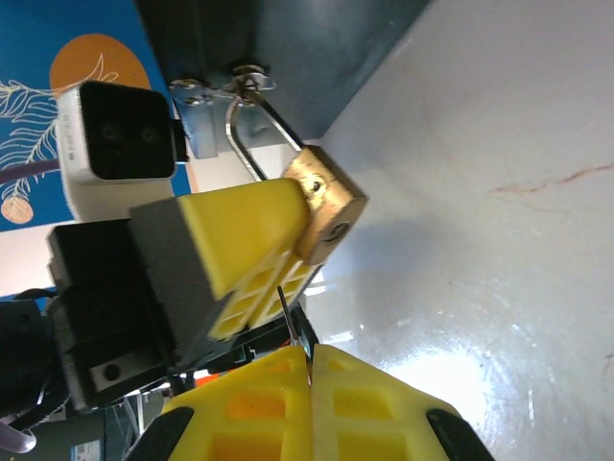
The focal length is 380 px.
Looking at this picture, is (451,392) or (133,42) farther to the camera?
(133,42)

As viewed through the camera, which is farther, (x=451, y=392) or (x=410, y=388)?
(x=451, y=392)

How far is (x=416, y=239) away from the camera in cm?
15.5

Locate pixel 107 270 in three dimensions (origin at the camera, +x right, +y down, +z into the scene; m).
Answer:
(-0.075, 0.015, 0.142)

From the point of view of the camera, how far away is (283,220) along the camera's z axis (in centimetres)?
11.4

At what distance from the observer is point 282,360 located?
83 mm

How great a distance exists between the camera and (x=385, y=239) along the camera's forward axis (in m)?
0.187

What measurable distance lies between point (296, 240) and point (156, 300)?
0.208ft

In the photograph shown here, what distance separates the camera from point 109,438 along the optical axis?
2.941 feet

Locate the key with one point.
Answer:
(287, 308)

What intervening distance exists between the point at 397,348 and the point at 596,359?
0.389ft

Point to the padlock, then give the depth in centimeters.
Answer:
(331, 204), 11.0 centimeters

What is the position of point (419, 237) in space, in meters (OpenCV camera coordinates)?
(0.046, 0.003, 0.152)

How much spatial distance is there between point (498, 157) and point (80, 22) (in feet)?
2.432

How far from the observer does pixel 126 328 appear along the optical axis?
142 millimetres

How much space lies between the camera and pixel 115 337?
0.468 feet

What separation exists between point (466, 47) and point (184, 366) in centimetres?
13.8

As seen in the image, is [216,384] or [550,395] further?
[550,395]

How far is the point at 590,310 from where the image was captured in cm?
8.3
